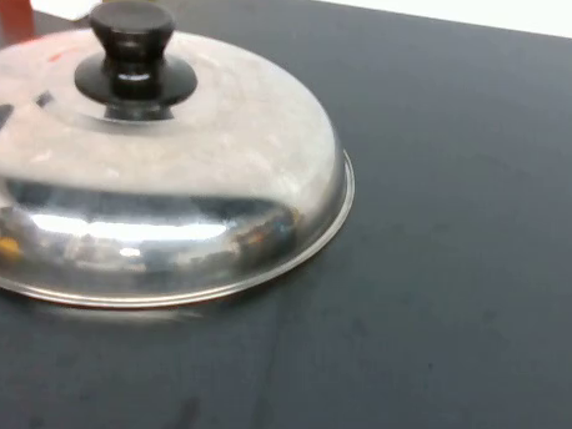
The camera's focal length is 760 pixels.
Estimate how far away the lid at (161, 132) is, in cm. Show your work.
Actual size ~ 14.6 cm
Edges: (161, 8), (161, 304)
Size in pixels = 304 - 8 = 296 px
Distance from the camera = focal length * actual size / size in pixels = 760 * 14.6 / 296 = 37.5 cm
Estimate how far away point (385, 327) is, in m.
0.352
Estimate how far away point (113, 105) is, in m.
0.362
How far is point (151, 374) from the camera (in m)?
0.310
